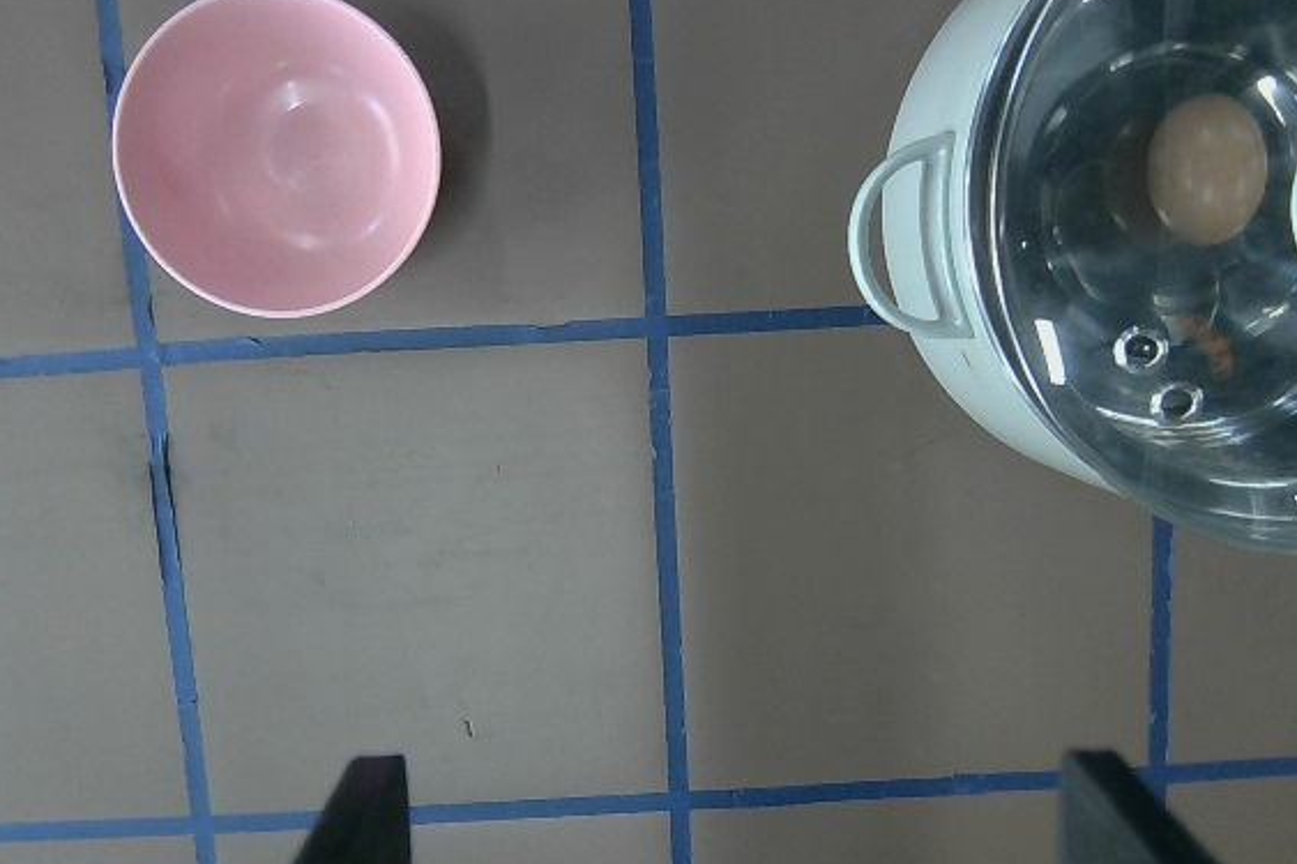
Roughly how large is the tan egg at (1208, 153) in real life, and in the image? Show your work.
True span ≈ 6.1 cm
Edge pixels: (1208, 95), (1208, 245)
Span in the image = 245 − 95 = 150 px
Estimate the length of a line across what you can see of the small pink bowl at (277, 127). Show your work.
True span ≈ 13.3 cm
Edge pixels: (114, 150), (438, 150)
Span in the image = 438 − 114 = 324 px
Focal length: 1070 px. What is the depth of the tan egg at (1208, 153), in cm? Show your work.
Distance = focal length × true span / span in the image = 1070 × 6.1 / 150 = 43.5 cm
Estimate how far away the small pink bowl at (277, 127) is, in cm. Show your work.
Distance = focal length × true span / span in the image = 1070 × 13.3 / 324 = 43.9 cm
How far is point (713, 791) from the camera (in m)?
0.529
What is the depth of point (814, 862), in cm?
53.4
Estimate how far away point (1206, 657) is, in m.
0.520
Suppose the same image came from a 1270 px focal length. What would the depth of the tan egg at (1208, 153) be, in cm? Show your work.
Distance = focal length × true span / span in the image = 1270 × 6.1 / 150 = 51.6 cm
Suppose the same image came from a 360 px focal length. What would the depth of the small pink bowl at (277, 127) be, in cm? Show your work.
Distance = focal length × true span / span in the image = 360 × 13.3 / 324 = 14.8 cm
